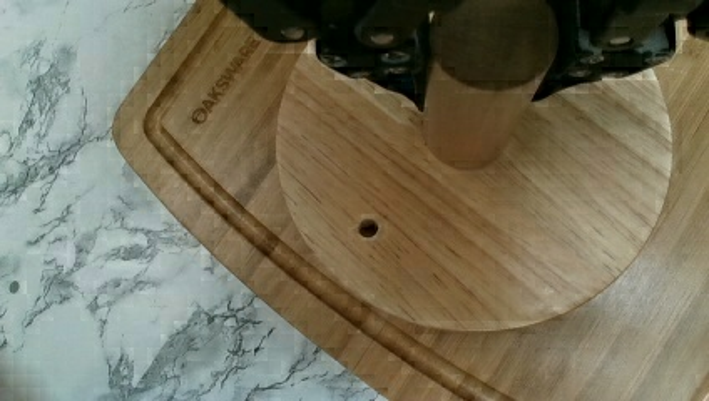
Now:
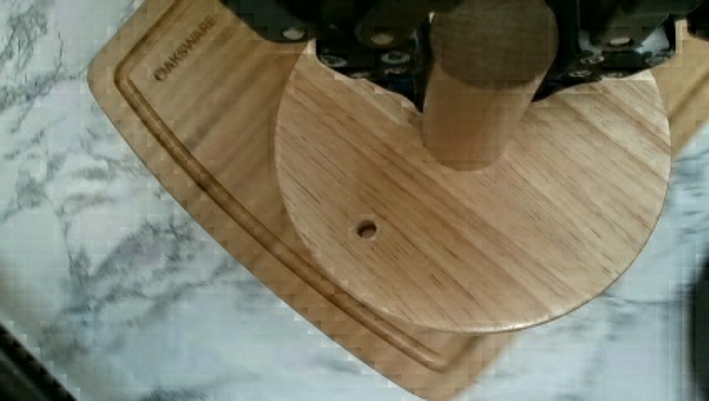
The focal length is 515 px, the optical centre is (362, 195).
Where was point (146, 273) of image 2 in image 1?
[203, 376]
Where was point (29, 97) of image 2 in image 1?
[52, 169]
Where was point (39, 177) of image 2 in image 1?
[67, 265]
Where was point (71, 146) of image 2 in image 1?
[102, 220]
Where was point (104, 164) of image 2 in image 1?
[142, 238]
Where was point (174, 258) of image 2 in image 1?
[237, 351]
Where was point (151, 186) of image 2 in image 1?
[201, 259]
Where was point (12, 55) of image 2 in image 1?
[33, 123]
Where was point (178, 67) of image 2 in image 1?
[218, 105]
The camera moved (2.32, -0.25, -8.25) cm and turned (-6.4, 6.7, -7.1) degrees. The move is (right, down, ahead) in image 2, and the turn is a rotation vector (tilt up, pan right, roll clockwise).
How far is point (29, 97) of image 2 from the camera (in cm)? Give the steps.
In image 1: (52, 169)
Lens distortion: small
Corrected for the turn = (52, 169) rotated by (6.4, -6.7, 7.1) degrees = (-33, 60)
Shift in x = -33 − 29 = -62 px
Pixels from centre = -33 − 362 = -395 px
Depth = (focal length × move right − pixels from centre × move ahead) ÷ shift = (515 × 2.32 − (-395) × (-8.25)) ÷ (-62) = (1194.8 − 3258.75) ÷ (-62) = -2063.95 ÷ (-62) = 33.3 cm
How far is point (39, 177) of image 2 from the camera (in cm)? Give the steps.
In image 1: (67, 265)
Lens distortion: small
Corrected for the turn = (67, 265) rotated by (6.4, -6.7, 7.1) degrees = (-21, 167)
Shift in x = -21 − 39 = -60 px
Pixels from centre = -21 − 362 = -383 px
Depth = (focal length × move right − pixels from centre × move ahead) ÷ shift = (515 × 2.32 − (-383) × (-8.25)) ÷ (-60) = (1194.8 − 3159.75) ÷ (-60) = -1964.95 ÷ (-60) = 32.7 cm
